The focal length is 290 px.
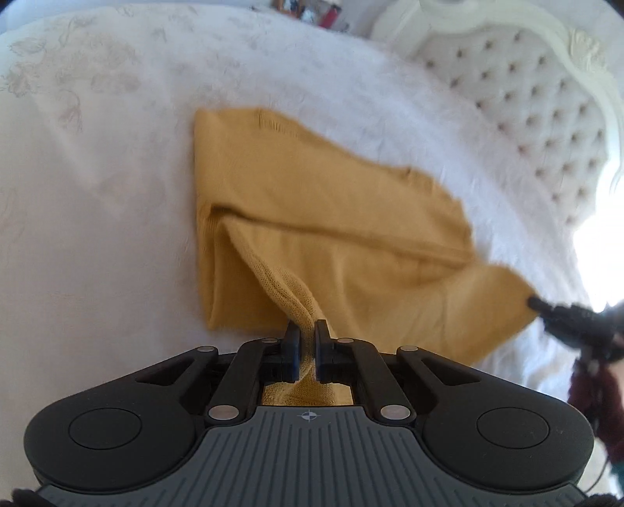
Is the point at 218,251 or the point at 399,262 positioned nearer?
the point at 218,251

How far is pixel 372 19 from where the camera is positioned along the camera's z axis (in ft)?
3.839

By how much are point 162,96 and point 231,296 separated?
24.2 centimetres

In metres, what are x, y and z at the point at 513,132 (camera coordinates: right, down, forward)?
(1.012, -0.649, 1.079)

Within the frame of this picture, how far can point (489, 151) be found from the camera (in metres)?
0.922

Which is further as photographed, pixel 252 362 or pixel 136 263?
pixel 136 263

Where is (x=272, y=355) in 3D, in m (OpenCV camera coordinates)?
(-0.013, 0.033, 0.098)

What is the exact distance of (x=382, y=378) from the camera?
75mm

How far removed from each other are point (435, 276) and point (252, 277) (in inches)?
8.40

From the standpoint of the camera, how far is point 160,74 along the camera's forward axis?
264mm

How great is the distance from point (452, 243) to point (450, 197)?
12.4cm

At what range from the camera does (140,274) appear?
152 mm

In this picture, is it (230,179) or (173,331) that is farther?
(230,179)

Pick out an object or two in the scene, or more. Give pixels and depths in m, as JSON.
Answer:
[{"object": "tufted headboard", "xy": [527, 98], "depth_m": 0.946}, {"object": "mustard-yellow knit garment", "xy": [332, 218], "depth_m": 0.262}]

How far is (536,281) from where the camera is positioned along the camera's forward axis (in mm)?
551

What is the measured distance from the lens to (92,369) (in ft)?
0.366

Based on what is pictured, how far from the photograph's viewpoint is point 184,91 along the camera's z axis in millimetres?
272

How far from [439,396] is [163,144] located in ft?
0.865
